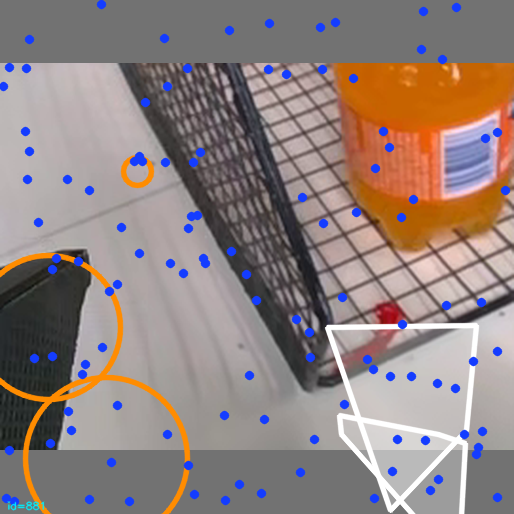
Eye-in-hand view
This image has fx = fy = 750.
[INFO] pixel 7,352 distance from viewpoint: 76 mm
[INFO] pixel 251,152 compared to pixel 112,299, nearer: pixel 251,152
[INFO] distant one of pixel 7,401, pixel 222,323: pixel 222,323
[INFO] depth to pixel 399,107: 234 mm
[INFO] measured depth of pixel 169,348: 275 mm
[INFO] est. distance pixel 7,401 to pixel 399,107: 184 mm
